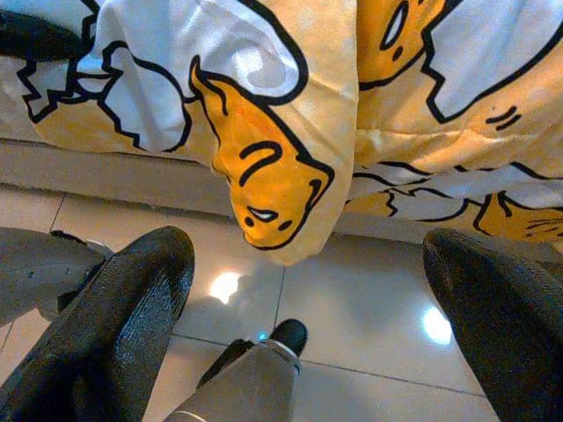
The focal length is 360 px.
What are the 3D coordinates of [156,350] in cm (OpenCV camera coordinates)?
(-2.8, 3.2, 7.9)

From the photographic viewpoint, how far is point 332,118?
0.781ft

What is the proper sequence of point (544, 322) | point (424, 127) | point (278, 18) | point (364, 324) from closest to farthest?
point (544, 322), point (278, 18), point (424, 127), point (364, 324)

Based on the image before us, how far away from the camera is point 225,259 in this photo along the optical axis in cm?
75.2

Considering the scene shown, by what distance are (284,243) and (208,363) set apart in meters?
0.48

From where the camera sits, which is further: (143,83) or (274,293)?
(274,293)

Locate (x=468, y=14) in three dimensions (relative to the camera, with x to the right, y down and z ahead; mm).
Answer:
(127, -130, 242)

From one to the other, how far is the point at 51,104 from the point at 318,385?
0.61 metres

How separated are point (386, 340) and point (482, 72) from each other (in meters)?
0.55

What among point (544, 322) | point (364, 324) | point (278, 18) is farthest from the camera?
point (364, 324)

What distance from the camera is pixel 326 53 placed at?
0.22 m

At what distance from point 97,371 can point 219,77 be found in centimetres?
22.7

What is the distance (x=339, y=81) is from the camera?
0.23 metres

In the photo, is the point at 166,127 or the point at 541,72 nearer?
the point at 541,72

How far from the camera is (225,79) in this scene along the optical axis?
25.0 centimetres

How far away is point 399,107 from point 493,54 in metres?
0.07

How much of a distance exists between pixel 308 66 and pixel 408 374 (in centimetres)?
63.1

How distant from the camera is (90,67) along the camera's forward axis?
0.922ft

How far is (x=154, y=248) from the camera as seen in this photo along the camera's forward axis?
0.273 ft

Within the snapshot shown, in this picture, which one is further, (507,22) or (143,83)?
(143,83)

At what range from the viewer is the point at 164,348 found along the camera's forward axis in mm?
85

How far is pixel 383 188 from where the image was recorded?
399 mm

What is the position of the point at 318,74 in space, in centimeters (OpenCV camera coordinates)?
(2.3, -8.2, 22.3)
